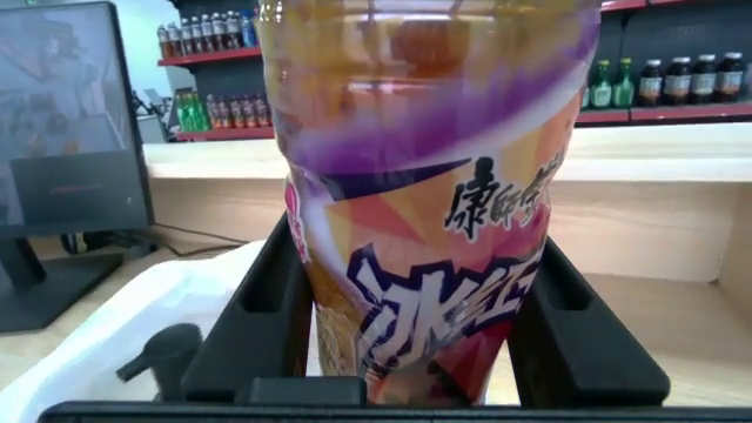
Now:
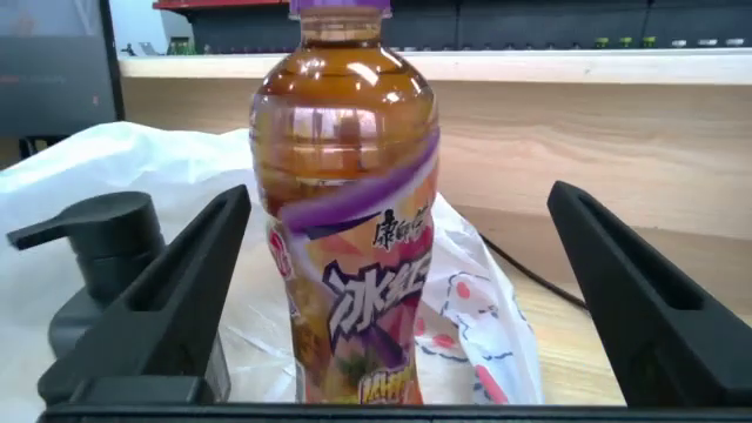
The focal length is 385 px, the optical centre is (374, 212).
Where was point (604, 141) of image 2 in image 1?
[554, 205]
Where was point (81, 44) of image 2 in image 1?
[117, 157]
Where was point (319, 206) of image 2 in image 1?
moved
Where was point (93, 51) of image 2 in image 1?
[126, 161]
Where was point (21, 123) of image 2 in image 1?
[70, 223]
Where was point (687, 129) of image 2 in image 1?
[619, 194]
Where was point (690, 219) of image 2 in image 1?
[634, 265]
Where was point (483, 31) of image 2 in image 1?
hidden
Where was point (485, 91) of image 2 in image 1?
hidden
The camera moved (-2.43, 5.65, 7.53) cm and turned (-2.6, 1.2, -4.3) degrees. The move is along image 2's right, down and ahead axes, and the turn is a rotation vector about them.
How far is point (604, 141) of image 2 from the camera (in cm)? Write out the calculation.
Match in image 1: (554, 205)
Lens distortion: small
Corrected for the turn = (554, 205) rotated by (2.6, -1.2, 4.3) degrees = (545, 201)
Shift in y = 201 - 141 = 60 px
Pixels from centre = 201 - 212 = -11 px
Depth = (focal length * move down - pixels from centre * move ahead) / shift = (385 * 5.65 - (-11) * 7.53) / 60 = (2175.25 - (-82.83)) / 60 = 2258.08 / 60 = 37.6 cm
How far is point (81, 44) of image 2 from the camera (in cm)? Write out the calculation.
Match in image 1: (117, 157)
Lens distortion: small
Corrected for the turn = (117, 157) rotated by (2.6, -1.2, 4.3) degrees = (109, 118)
Shift in y = 118 - 44 = 74 px
Pixels from centre = 118 - 212 = -94 px
Depth = (focal length * move down - pixels from centre * move ahead) / shift = (385 * 5.65 - (-94) * 7.53) / 74 = (2175.25 - (-707.82)) / 74 = 2883.07 / 74 = 39.0 cm
